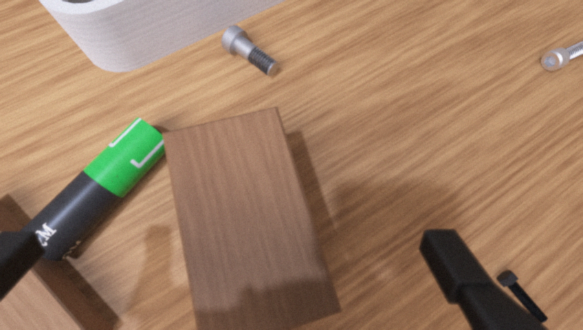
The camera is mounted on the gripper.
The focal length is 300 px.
Judging by the wrist camera, the tool tip reaches alignment with the bolt near (521, 294) by moving down.
Pointing the fingers straight at the bolt near (560, 56) calls for a shift of 18.1 cm to the right and 3.0 cm up.
The battery lies to the gripper's left.
The block near (247, 226) lies roughly 1.9 cm from the fingertips.
The along-axis distance from the fingertips to the bolt near (247, 49) works out to 11.5 cm.
To aim directly at the bolt near (247, 49), the end effector must shift, in its own camera frame, up.
Taken left-right from the claw, the bolt near (521, 294) is located 12.4 cm to the right.
